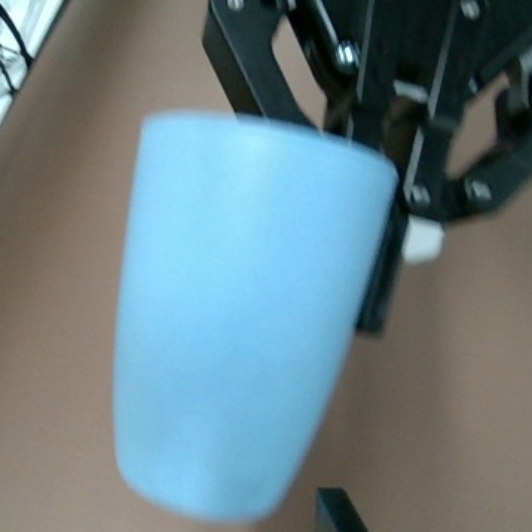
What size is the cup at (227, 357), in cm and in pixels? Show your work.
True size: about 12.1 cm
Edges: (196, 516), (275, 121)
Size in pixels = sqrt((275 - 196)^2 + (516 - 121)^2) = 403 px
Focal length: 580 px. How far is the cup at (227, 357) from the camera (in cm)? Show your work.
Depth = focal length * true size / size in pixels = 580 * 12.1 / 403 = 17.4 cm
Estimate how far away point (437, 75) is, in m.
0.189
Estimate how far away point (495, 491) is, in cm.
45.8
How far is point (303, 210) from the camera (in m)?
0.154
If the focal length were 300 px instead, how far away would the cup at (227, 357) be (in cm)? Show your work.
Depth = focal length * true size / size in pixels = 300 * 12.1 / 403 = 9.0 cm
